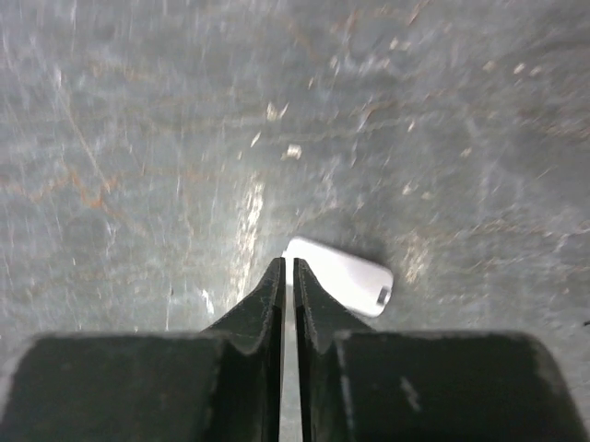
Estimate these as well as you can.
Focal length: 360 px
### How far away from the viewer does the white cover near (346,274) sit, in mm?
199 mm.

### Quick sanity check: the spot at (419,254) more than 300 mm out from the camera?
No.

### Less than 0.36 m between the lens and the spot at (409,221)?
Yes.

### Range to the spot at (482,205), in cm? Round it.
18 cm.

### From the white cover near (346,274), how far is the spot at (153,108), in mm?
150 mm.

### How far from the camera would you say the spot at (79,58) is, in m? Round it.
0.22 m.

